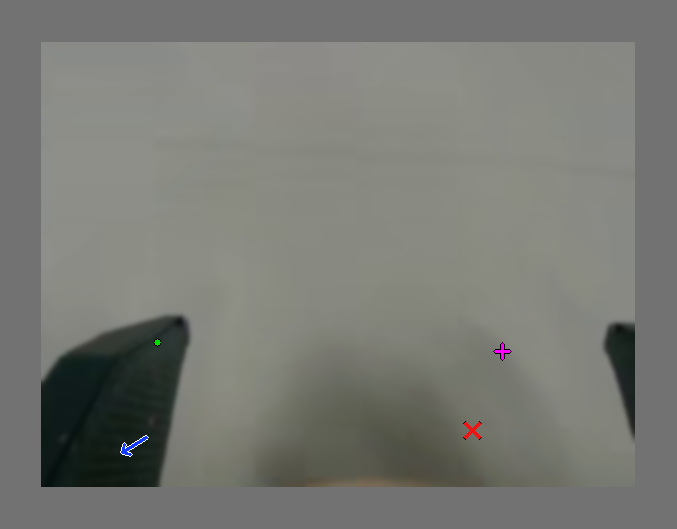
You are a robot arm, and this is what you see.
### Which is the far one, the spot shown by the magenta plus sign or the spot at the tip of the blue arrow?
the spot shown by the magenta plus sign

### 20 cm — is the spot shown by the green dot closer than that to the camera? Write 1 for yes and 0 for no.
1

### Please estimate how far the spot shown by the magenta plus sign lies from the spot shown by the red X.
2.2 cm

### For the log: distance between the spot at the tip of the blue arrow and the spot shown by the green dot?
1.8 cm

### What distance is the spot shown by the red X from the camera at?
12.7 cm

